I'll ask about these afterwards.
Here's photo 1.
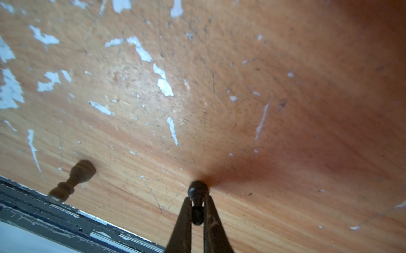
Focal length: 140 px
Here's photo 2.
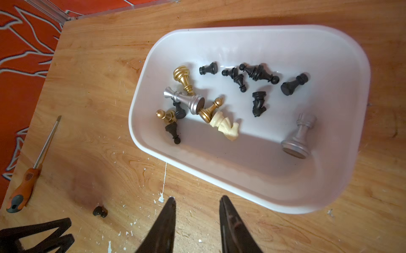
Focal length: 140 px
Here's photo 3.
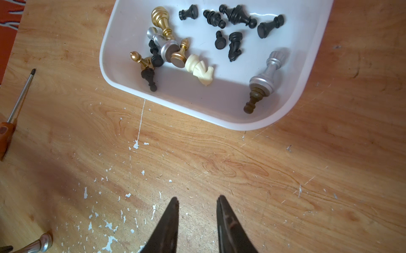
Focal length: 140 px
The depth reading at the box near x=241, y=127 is 0.123 meters.
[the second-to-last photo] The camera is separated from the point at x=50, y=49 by 0.529 meters.
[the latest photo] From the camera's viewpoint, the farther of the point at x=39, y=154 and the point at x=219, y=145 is the point at x=39, y=154.
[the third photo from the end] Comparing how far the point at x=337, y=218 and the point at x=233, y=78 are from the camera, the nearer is the point at x=233, y=78.
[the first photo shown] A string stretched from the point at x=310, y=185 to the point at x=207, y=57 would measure 0.099 meters.
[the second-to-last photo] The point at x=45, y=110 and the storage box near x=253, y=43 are 0.619 meters apart.
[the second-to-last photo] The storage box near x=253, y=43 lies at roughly 0.173 meters from the camera.
